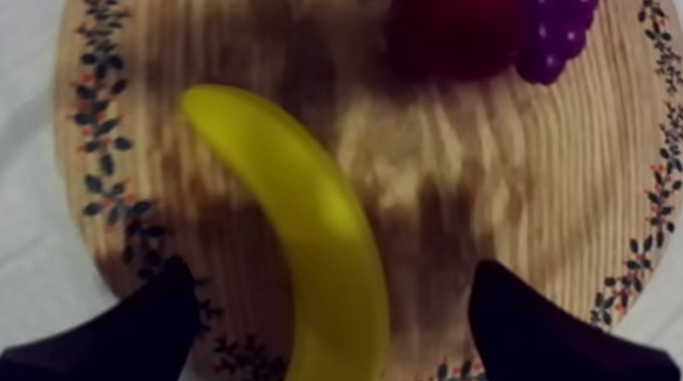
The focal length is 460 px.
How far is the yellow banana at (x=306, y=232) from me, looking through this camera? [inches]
5.7
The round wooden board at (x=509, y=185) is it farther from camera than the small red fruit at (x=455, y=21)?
yep
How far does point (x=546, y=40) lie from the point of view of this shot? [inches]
6.3
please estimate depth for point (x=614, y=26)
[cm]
18.6
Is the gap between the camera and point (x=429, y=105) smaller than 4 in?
nope
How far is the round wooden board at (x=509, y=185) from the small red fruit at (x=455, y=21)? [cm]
7.5
